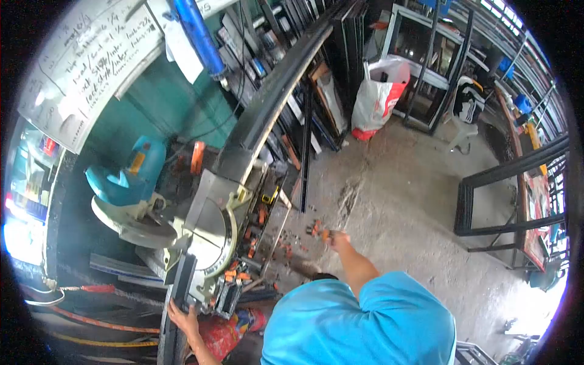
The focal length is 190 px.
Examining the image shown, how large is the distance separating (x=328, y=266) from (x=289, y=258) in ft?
0.988

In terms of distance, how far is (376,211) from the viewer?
1.397 meters

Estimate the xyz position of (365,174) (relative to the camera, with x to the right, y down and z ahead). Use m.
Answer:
(0.630, -0.164, 1.497)

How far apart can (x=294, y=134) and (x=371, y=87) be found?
2.158 feet

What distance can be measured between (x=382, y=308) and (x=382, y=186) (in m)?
1.419

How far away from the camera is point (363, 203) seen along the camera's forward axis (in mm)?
1434

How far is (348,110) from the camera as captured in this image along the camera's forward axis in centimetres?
152.2

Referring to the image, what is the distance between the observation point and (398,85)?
926 mm

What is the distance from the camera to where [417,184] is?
1397 mm

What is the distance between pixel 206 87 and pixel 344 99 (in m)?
1.169

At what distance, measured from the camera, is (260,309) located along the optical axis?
1195mm

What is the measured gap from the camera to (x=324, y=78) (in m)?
1.185

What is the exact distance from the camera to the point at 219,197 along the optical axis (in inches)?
24.74

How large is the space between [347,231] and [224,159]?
1.073 m

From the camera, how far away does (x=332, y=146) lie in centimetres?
150.7

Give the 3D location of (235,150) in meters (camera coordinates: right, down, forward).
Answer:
(-0.209, -0.162, 0.661)

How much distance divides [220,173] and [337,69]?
4.632ft

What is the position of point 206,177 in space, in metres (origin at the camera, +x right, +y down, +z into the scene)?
(-0.294, -0.057, 0.601)
